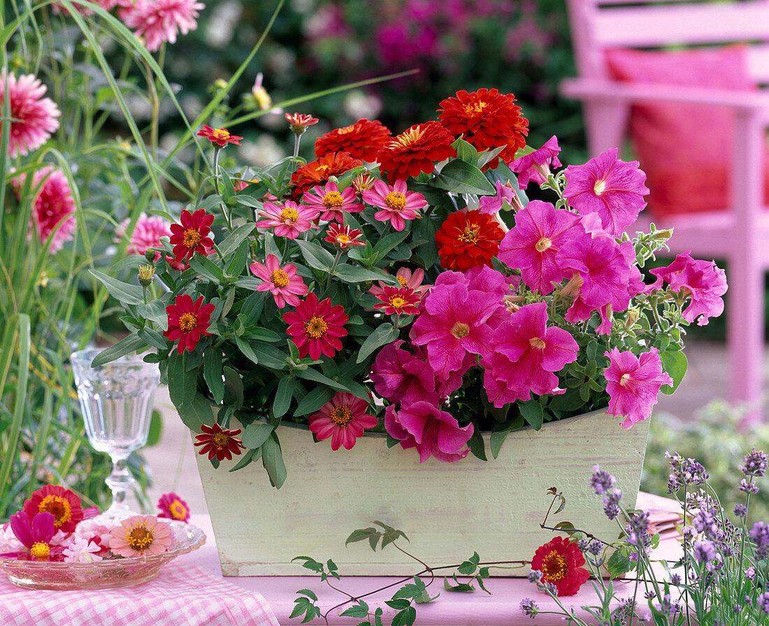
[INFO] the glass goblet located at (116, 413) est. width (metres): 0.07
[INFO] the magenta petunia bloom located at (539, 244) width, estimated (metres): 0.07
[INFO] the cream painted planter located at (415, 497) estimated length (metres): 0.40
